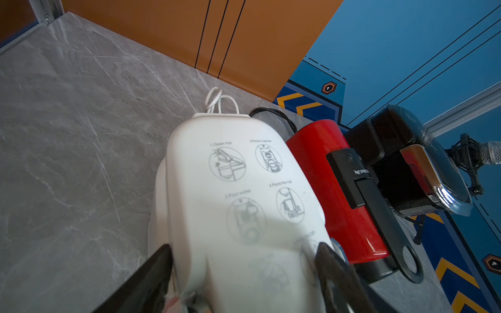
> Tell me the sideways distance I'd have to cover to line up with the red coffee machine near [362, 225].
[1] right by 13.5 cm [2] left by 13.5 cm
1
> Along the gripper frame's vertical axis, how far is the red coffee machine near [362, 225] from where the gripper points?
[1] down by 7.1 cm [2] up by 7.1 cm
1
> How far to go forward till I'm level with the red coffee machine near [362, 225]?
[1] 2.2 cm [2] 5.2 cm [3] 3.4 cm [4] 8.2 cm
4
